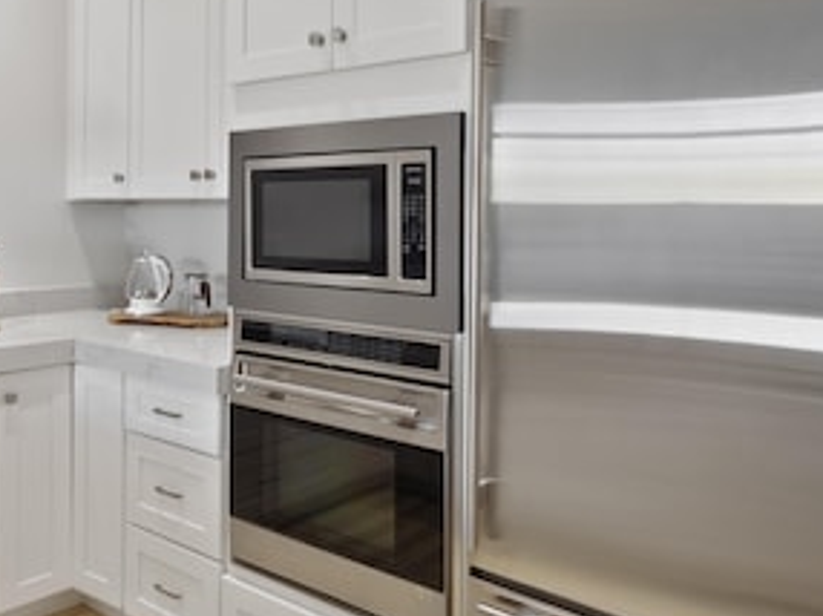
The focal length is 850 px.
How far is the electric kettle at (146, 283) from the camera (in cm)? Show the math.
Edges: (147, 250), (147, 315)
Physical size: about 24.3 cm
Size in pixels = 315 - 250 = 65 px
Depth = focal length * physical size / size in pixels = 850 * 24.3 / 65 = 317.8 cm
